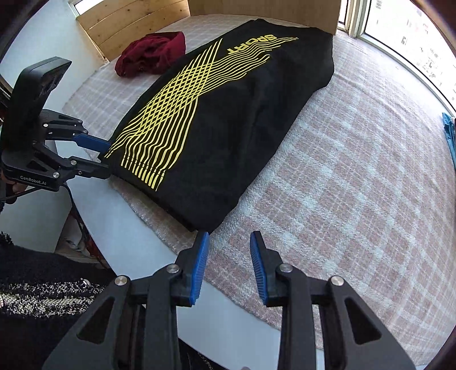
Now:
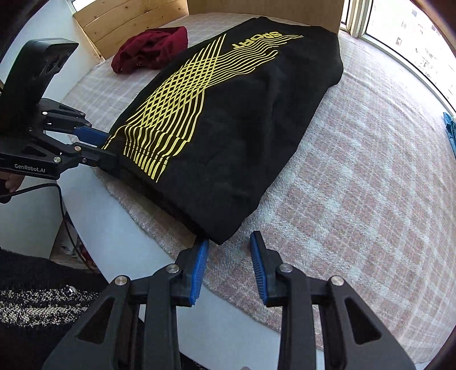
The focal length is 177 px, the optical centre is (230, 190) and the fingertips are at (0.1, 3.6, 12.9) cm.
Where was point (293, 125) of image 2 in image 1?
[274, 129]
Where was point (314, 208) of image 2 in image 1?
[291, 204]
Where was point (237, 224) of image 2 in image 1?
[221, 218]
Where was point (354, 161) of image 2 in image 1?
[335, 161]
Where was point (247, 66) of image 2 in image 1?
[239, 71]
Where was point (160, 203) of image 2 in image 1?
[156, 202]
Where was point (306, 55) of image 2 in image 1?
[298, 58]
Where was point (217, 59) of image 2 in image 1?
[212, 65]
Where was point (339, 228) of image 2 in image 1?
[314, 223]
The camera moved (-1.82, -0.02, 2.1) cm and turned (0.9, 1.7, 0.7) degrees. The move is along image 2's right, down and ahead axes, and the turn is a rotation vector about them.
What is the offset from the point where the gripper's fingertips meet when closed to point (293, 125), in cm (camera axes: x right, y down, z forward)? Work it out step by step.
Match in image 1: (274, 129)
Lens distortion: too large to triangulate
Depth ≈ 14.5 cm
Right of the camera ≈ 5.8 cm
Down from the camera ≈ -5.9 cm
Offset = (right, down, depth) - fingertips = (5.8, -5.9, 14.5) - (0.1, 3.6, 12.9) = (5.7, -9.5, 1.6) cm
Between the fingers? no
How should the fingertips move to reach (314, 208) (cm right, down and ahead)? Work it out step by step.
Match in image 1: (291, 204)
Lens distortion: too large to triangulate
Depth ≈ 12.9 cm
Right of the camera ≈ 6.7 cm
Down from the camera ≈ 1.5 cm
Offset = (right, down, depth) - fingertips = (6.7, 1.5, 12.9) - (0.1, 3.6, 12.9) = (6.6, -2.1, 0.0) cm
Between the fingers? no
